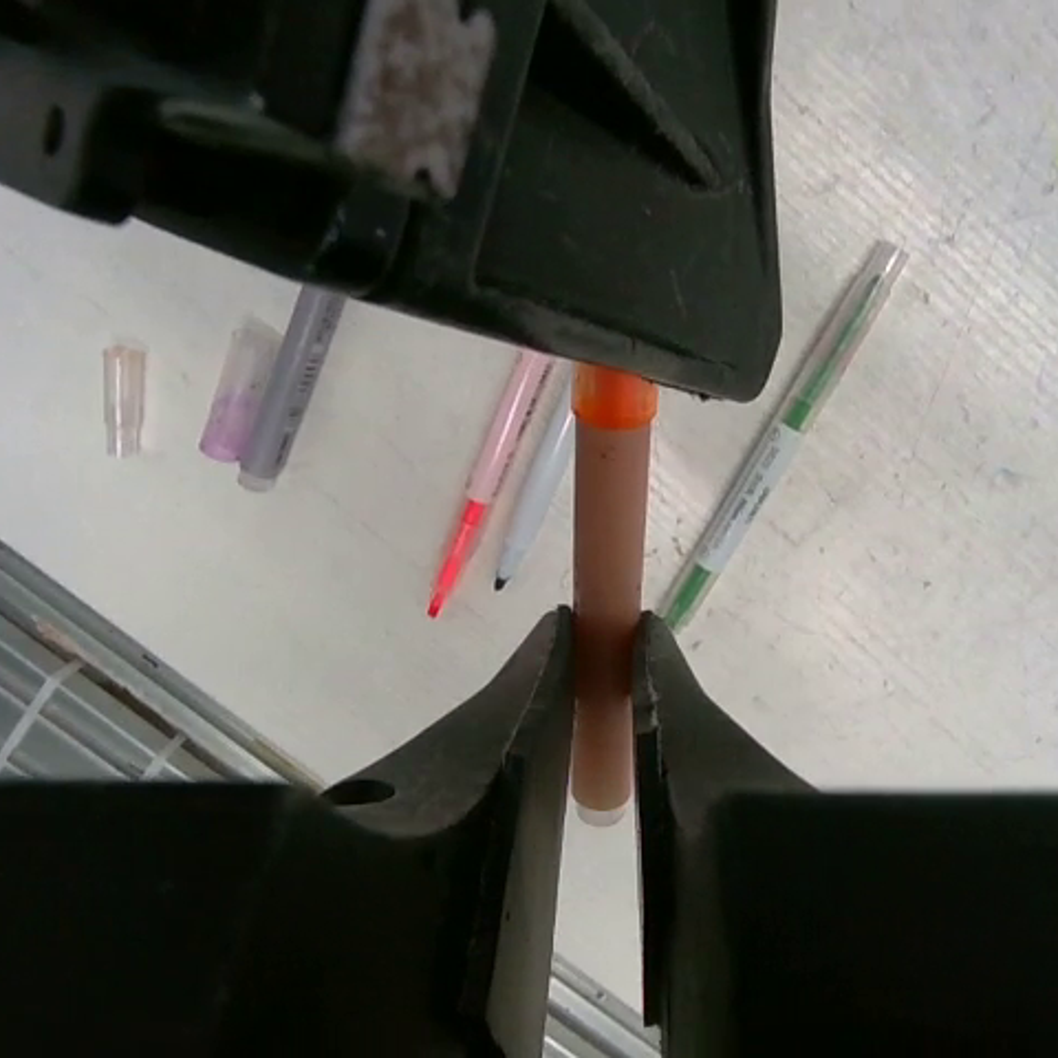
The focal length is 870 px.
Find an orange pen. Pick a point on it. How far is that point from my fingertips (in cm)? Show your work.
Where the fingertips would meet: at (605, 638), depth ≈ 14.9 cm
Orange pen: at (605, 552), depth ≈ 12.8 cm
Forward = object depth − fingertip depth = 12.8 − 14.9 = -2.1 cm
Right of the fingertips ≈ 0.1 cm
Down from the fingertips ≈ -1.5 cm
Straight-line distance = √(forward² + right² + down²) = √((-2.1)² + 0.1² + (-1.5)²) = 2.6 cm
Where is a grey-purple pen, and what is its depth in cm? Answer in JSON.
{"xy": [300, 386], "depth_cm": 25.0}
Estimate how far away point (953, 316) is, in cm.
22.9
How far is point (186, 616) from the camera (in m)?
0.29
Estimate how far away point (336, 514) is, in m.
0.27
